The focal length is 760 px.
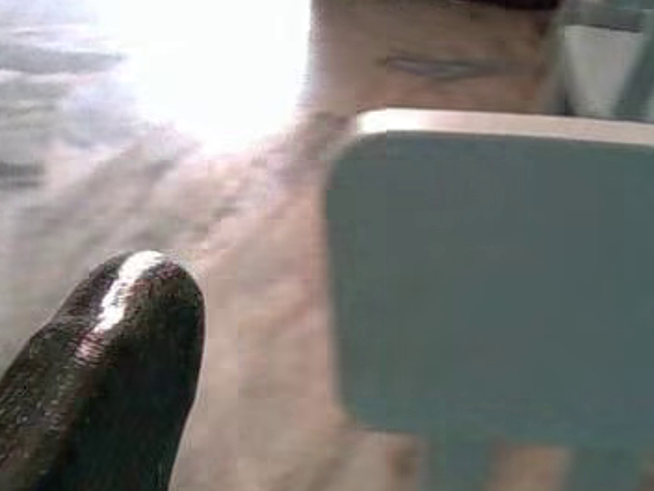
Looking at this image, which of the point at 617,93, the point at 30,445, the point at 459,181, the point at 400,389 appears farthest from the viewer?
the point at 617,93

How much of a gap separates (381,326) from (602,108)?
29.70 inches

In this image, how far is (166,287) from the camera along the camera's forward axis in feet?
0.32

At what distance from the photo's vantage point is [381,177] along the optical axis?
347 millimetres

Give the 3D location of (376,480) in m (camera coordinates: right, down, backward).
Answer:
(0.062, 0.289, -0.923)

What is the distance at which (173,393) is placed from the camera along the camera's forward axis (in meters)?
0.10

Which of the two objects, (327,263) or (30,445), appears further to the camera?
(327,263)

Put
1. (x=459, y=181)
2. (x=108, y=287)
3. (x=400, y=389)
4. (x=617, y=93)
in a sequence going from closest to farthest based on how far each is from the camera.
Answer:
(x=108, y=287) < (x=459, y=181) < (x=400, y=389) < (x=617, y=93)

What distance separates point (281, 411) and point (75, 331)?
3.058 ft

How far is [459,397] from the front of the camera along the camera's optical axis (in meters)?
0.42

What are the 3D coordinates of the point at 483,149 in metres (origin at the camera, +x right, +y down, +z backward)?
(0.072, -0.044, -0.338)

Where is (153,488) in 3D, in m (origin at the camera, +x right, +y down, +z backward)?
(-0.020, 0.029, -0.091)

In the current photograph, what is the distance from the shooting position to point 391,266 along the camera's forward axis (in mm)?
370

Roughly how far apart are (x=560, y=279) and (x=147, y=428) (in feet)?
1.03

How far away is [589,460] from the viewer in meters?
0.44

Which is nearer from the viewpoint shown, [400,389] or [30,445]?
[30,445]

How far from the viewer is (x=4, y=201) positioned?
1.27 m

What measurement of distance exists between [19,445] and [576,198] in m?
0.32

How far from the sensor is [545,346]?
0.39m

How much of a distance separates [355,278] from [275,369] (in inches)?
27.04

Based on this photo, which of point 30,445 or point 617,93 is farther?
point 617,93

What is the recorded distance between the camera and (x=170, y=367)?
3.66 inches

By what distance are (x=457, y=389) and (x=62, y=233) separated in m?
0.94
